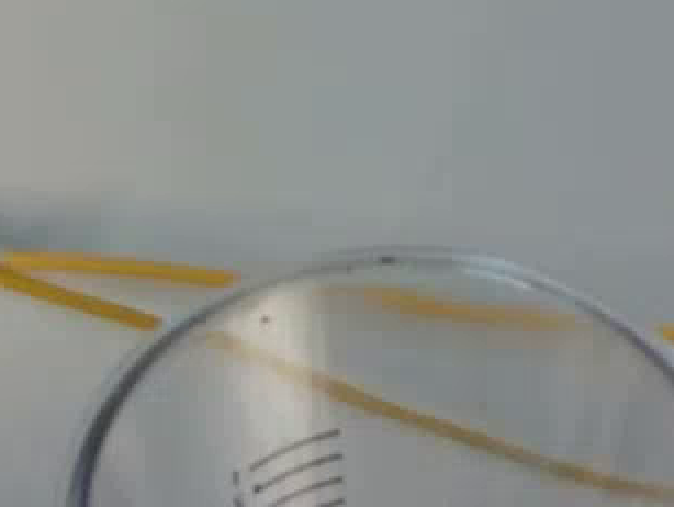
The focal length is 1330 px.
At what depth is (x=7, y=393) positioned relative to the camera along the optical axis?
92.0 centimetres

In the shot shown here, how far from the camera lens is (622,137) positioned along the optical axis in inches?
39.66

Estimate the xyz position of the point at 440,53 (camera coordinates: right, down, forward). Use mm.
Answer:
(73, -141, 955)

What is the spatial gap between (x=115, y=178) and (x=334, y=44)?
0.18 metres

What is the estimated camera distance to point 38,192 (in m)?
0.92

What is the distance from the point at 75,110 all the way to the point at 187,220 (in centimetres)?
10.7

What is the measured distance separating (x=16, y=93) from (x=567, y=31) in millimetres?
393

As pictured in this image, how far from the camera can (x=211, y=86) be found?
95.0cm

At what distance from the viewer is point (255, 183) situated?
0.97 m

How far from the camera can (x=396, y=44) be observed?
37.19 inches

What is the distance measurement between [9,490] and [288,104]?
33.5 centimetres

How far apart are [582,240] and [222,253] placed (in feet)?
0.88

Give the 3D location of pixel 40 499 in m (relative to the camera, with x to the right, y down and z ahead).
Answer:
(-0.210, 0.174, 0.937)

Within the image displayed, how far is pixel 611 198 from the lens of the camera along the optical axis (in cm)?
100.8

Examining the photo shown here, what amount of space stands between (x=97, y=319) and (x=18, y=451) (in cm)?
10.7

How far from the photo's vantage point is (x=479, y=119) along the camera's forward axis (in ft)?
3.21

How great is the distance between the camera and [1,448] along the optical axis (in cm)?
92.3

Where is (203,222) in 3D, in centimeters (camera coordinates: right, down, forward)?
(-9.6, -2.2, 95.9)
